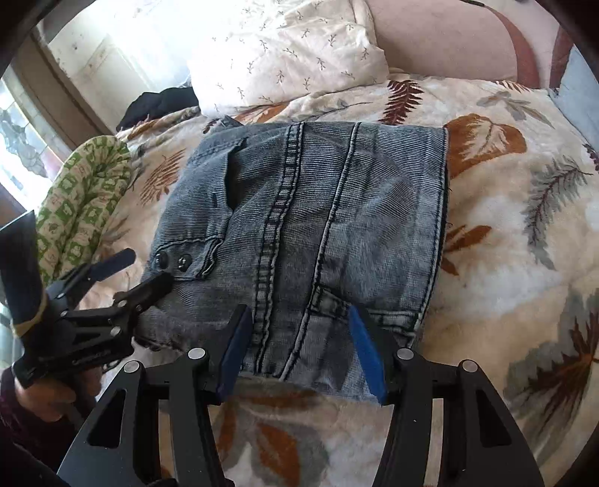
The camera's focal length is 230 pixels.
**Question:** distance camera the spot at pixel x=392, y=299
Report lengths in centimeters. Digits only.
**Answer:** 11.1

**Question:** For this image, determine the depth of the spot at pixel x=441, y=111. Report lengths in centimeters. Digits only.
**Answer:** 22.0

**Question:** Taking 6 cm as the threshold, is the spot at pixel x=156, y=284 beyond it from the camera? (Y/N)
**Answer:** Y.

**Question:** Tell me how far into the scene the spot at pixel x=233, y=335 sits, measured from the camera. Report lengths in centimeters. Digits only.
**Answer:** 8.8

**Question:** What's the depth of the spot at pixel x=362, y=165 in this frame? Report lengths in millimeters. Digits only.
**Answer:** 138

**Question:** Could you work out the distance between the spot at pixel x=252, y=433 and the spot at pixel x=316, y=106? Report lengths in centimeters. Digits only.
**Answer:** 39.4

